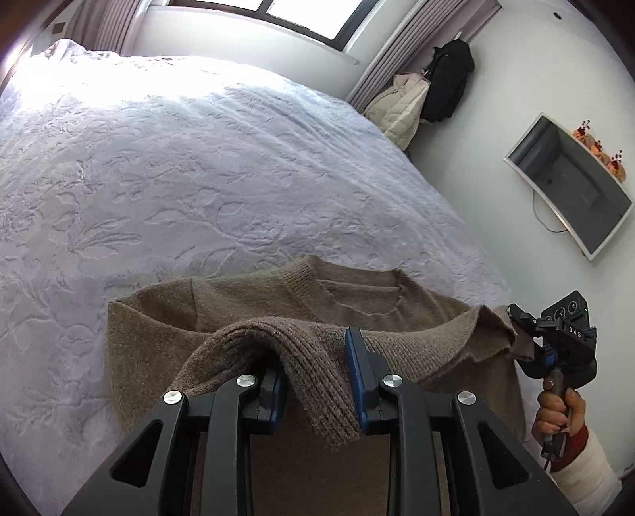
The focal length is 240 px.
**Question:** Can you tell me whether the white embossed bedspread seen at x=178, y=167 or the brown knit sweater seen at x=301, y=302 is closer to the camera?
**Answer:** the brown knit sweater

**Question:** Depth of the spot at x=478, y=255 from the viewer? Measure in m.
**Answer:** about 0.469 m

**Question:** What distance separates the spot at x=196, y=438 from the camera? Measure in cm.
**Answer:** about 6.0 cm

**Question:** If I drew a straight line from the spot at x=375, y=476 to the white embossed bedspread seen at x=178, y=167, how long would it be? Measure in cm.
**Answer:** about 36.9 cm

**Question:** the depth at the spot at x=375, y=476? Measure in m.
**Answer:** about 0.129 m

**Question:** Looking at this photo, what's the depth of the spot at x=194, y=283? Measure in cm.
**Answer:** about 16.8 cm

